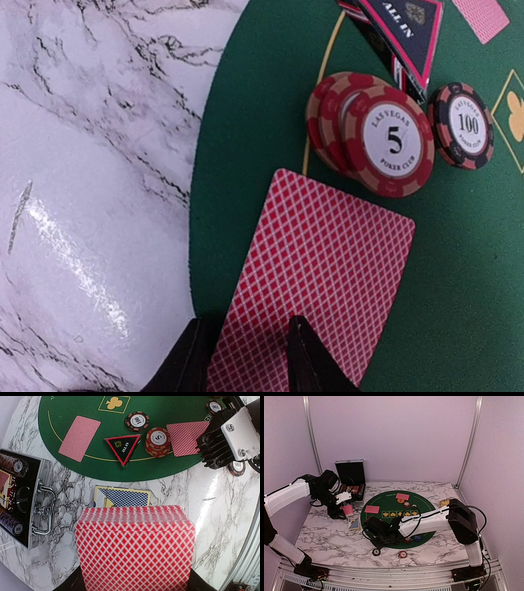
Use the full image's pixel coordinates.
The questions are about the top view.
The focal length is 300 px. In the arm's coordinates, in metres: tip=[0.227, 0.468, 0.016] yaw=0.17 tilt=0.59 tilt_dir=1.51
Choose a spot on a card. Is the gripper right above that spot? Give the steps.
Card: pixel (324, 269)
Where the gripper would land: (248, 330)
Error right in the picture ~ 0.028 m
Error up in the picture ~ 0.020 m
Picture right, in the arm's axes = (cos(yaw), sin(yaw)) = (cos(0.17), sin(0.17)) = (0.986, 0.169)
Picture up, in the arm's axes = (-sin(yaw), cos(yaw)) = (-0.169, 0.986)
Move = error right * picture right + error up * picture up = 0.028 * (0.986, 0.169) + 0.020 * (-0.169, 0.986) = (0.024, 0.024) m
Target = tip + move = (0.227, 0.468) + (0.024, 0.024) = (0.251, 0.492) m
Length of the move = sqrt(0.024**2 + 0.024**2) = 0.034 m
Lined up (within 0.02 m)? 0.034 >= 0.02, so no
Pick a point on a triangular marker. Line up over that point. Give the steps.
Triangular marker: pixel (394, 22)
Where the gripper would land: (248, 330)
Error right in the picture ~ 0.063 m
Error up in the picture ~ 0.117 m
Picture right, in the arm's axes = (cos(yaw), sin(yaw)) = (cos(0.17), sin(0.17)) = (0.986, 0.169)
Picture up, in the arm's axes = (-sin(yaw), cos(yaw)) = (-0.169, 0.986)
Move = error right * picture right + error up * picture up = 0.063 * (0.986, 0.169) + 0.117 * (-0.169, 0.986) = (0.042, 0.126) m
Target = tip + move = (0.227, 0.468) + (0.042, 0.126) = (0.269, 0.594) m
Length of the move = sqrt(0.042**2 + 0.126**2) = 0.133 m
Lined up already (within 0.02 m)? 0.133 >= 0.02, so no
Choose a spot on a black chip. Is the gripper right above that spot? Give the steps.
Black chip: pixel (462, 126)
Where the gripper would land: (248, 330)
Error right in the picture ~ 0.094 m
Error up in the picture ~ 0.073 m
Picture right, in the arm's axes = (cos(yaw), sin(yaw)) = (cos(0.17), sin(0.17)) = (0.986, 0.169)
Picture up, in the arm's axes = (-sin(yaw), cos(yaw)) = (-0.169, 0.986)
Move = error right * picture right + error up * picture up = 0.094 * (0.986, 0.169) + 0.073 * (-0.169, 0.986) = (0.080, 0.088) m
Target = tip + move = (0.227, 0.468) + (0.080, 0.088) = (0.307, 0.556) m
Length of the move = sqrt(0.080**2 + 0.088**2) = 0.119 m
Lined up (within 0.02 m)? 0.119 >= 0.02, so no
